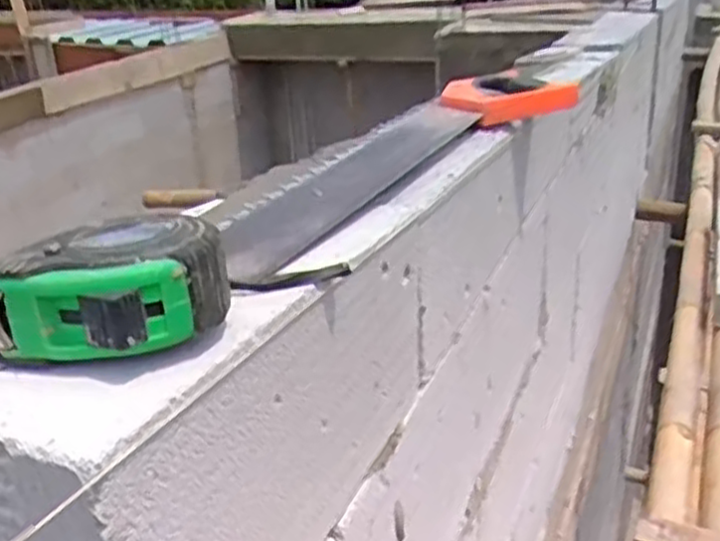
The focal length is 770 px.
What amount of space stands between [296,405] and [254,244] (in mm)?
94

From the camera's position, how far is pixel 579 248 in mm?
1252

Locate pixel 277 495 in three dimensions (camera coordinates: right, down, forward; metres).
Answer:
(-0.039, 0.106, 0.363)

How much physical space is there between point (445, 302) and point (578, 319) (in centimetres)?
79.7

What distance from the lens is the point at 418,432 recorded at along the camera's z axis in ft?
1.833

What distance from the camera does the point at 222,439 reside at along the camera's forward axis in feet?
1.010

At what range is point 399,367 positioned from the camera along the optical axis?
19.97 inches

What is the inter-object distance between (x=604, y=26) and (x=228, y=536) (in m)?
2.420

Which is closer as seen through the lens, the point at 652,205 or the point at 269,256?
the point at 269,256

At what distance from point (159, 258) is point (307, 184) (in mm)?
235

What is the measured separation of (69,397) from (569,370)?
45.65 inches

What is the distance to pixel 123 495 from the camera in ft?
0.835

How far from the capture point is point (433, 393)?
22.62 inches

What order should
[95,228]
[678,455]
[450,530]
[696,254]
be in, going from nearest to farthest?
[95,228] < [450,530] < [678,455] < [696,254]

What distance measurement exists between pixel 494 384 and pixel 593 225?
0.658m

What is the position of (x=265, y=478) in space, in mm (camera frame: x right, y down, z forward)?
(-43, 94, 346)

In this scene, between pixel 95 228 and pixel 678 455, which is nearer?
pixel 95 228

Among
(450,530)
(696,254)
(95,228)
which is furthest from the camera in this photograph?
(696,254)

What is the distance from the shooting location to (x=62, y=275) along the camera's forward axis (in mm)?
273

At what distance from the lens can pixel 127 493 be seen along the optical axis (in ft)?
0.841

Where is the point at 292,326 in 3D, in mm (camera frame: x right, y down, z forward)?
(-31, 26, 352)

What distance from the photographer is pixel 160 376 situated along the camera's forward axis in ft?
0.933

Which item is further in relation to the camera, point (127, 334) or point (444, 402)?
point (444, 402)
